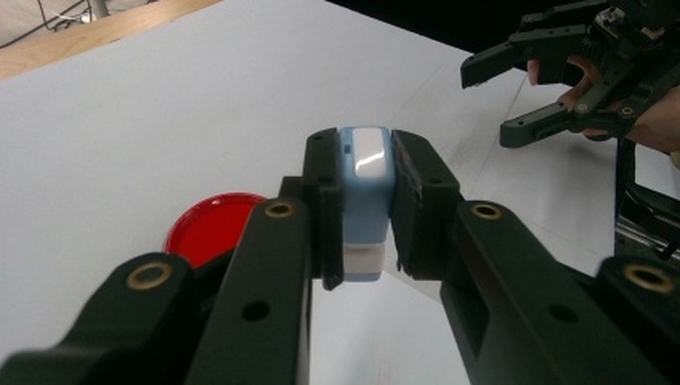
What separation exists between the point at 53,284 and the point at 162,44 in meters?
0.30

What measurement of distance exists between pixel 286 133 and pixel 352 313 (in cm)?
16.7

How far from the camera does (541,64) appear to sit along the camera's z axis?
10.57 inches

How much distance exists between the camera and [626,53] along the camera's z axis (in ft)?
0.72

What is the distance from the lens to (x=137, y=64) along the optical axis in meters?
0.35

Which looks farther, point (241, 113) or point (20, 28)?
point (20, 28)

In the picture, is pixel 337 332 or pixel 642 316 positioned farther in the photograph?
pixel 337 332

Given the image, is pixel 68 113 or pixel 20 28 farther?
pixel 20 28

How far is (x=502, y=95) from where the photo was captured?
389mm

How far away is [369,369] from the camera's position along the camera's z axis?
0.18 meters

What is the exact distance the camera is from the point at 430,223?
8.7 cm

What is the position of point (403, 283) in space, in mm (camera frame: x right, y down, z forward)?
(40, 56, 214)

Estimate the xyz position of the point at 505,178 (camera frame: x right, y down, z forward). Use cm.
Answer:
(14.2, -1.1, 29.3)

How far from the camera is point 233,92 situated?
0.34 meters

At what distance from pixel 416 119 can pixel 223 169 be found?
18.7cm

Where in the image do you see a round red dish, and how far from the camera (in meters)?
(214, 230), 0.209 meters

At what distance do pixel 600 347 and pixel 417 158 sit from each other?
0.199 feet

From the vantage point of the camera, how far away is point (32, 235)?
0.681 feet
